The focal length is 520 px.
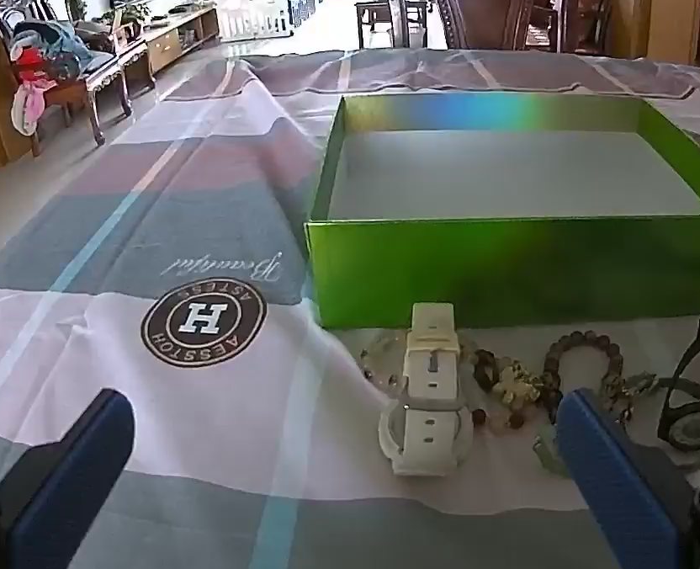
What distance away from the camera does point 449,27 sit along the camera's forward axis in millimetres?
1027

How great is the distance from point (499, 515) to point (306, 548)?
8.4cm

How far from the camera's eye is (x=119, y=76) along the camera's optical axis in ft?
9.94

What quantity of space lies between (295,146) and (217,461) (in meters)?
0.36

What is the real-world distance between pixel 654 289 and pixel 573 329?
57 millimetres

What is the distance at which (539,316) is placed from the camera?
11.37 inches

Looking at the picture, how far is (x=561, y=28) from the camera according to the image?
983mm

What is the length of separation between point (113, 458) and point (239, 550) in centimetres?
13.0

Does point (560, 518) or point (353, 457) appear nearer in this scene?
point (560, 518)

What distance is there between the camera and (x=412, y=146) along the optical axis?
0.44 m

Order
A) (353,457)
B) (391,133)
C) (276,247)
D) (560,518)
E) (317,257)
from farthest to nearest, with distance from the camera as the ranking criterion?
(391,133) > (276,247) > (317,257) > (353,457) > (560,518)

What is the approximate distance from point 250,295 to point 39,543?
274 mm

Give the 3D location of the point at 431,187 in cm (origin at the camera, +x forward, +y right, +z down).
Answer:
(42.7, 6.8, -8.1)

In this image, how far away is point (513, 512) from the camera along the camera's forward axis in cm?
20.5

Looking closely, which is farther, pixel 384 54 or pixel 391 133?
pixel 384 54

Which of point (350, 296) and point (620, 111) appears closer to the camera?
point (350, 296)

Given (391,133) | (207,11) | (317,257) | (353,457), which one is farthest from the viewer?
(207,11)

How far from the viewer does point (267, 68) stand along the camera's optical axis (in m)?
0.77

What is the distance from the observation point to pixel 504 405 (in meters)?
0.25

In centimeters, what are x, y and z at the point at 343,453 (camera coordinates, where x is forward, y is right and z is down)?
(23.9, -0.3, 8.1)

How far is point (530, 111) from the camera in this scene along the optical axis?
0.41 meters

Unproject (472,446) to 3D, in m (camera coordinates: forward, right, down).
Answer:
(0.235, 0.058, 0.078)

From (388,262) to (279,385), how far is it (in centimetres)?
8.8
